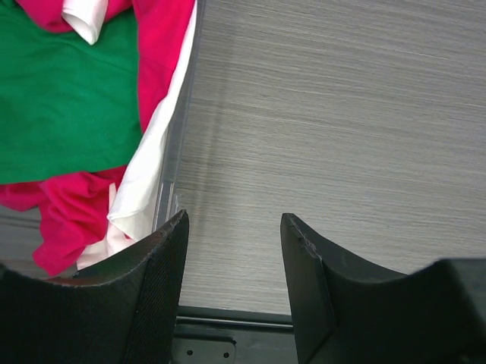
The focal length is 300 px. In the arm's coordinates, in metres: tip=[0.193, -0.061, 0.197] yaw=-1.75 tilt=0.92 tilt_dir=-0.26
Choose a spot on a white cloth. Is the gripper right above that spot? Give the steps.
White cloth: pixel (85, 15)
Going straight down, the gripper lands at: (219, 205)
Error right in the image ≈ -0.114 m
Error up in the image ≈ 0.158 m
Image right, in the arm's axes = (cos(yaw), sin(yaw)) = (cos(-1.75), sin(-1.75)) = (-0.178, -0.984)
Image up, in the arm's axes = (-sin(yaw), cos(yaw)) = (0.984, -0.178)
Move = error right × image right + error up × image up = -0.114 × (-0.178, -0.984) + 0.158 × (0.984, -0.178) = (0.176, 0.084) m
Target = tip + move = (0.193, -0.061) + (0.176, 0.084) = (0.369, 0.023) m
Distance to move = √(0.176² + 0.084²) = 0.195 m
Lined up (within 0.02 m)? 0.195 ≥ 0.02, so no
